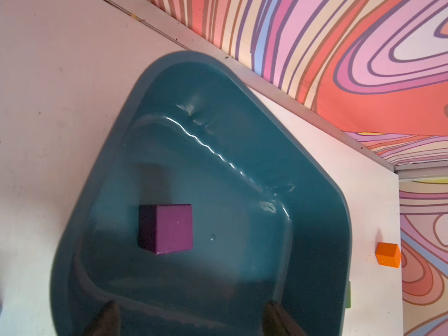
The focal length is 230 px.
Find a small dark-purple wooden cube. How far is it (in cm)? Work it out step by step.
Location: (170, 227)
Edge pixels: (138, 229), (192, 229)
Size in pixels = 192 − 138 = 54 px
Physical size ≈ 3.8 cm
Distance = focal length × physical size / size in pixels = 230 × 3.8 / 54 = 16.2 cm
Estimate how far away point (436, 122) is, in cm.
37.4
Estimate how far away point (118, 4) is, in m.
0.177
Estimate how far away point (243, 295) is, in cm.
22.1
